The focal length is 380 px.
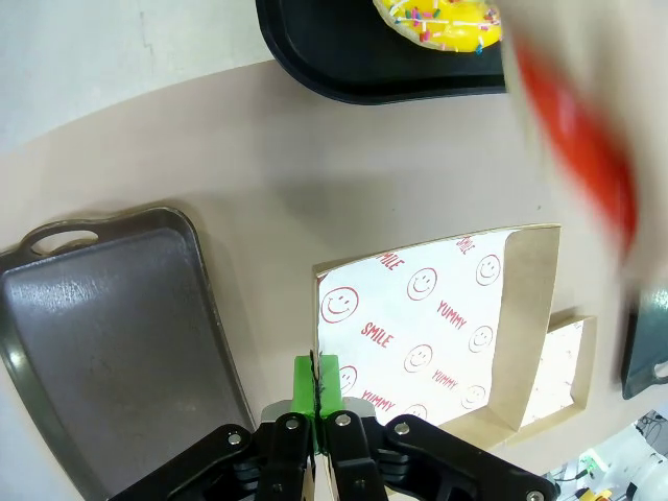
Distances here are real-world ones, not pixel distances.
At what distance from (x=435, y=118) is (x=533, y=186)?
0.428 feet

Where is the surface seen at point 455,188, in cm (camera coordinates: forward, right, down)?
(34.4, 12.3, -6.7)

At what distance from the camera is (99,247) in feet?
1.035

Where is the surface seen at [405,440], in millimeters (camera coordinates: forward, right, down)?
(91, 21, 48)

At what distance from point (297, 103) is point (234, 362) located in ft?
0.827

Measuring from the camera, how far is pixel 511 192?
352mm

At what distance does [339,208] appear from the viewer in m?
0.336

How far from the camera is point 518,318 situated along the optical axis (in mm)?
193

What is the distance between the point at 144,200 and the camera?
12.40 inches

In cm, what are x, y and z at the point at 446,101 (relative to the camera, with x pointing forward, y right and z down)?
(32.6, 11.3, -14.8)

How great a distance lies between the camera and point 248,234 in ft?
1.091

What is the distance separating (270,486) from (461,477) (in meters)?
0.045

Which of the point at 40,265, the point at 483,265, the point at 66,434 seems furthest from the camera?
the point at 66,434

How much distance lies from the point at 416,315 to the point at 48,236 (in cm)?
35.0

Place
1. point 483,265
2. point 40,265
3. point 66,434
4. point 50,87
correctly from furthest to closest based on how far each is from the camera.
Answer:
point 66,434 > point 40,265 > point 50,87 > point 483,265

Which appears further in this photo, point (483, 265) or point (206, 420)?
point (206, 420)

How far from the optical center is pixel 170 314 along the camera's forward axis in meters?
0.336

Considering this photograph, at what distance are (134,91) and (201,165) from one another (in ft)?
0.326

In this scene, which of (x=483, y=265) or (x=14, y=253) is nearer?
(x=483, y=265)

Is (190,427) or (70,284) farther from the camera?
(190,427)

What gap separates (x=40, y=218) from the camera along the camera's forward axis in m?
0.304

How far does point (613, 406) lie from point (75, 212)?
0.757 metres

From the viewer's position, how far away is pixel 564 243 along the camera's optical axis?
36.8 centimetres
